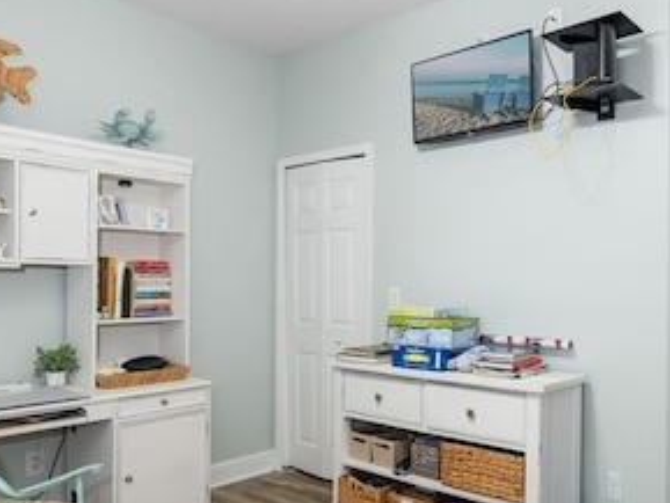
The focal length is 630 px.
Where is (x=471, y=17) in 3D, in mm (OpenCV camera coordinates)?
(759, -1252, 3400)

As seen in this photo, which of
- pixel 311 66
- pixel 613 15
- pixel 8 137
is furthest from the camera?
pixel 311 66

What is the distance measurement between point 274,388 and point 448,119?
219 centimetres

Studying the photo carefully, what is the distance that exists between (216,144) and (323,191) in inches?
28.6

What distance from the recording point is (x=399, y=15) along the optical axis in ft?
12.4

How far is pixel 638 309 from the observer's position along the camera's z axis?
2624 mm

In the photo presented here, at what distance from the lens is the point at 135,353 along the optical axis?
3.68m

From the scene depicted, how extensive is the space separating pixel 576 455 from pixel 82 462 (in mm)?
2408

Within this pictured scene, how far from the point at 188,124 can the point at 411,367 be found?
6.90 ft

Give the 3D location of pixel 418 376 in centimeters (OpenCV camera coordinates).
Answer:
(41, 60, 291)

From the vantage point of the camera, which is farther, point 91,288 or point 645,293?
point 91,288

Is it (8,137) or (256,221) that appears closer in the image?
(8,137)

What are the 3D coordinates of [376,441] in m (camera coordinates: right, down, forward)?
(0.23, 0.97, 3.11)

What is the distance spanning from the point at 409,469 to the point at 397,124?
1977 millimetres

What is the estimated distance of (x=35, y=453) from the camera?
3.31 meters

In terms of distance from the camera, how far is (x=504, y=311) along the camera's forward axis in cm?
316

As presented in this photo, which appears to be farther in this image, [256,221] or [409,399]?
[256,221]

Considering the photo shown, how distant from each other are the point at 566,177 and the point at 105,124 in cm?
245

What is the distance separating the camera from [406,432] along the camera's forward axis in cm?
321

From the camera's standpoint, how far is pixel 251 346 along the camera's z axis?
4297mm

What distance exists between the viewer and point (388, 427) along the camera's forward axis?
10.8 ft

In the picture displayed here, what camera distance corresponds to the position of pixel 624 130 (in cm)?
273

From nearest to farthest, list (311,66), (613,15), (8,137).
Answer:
1. (613,15)
2. (8,137)
3. (311,66)
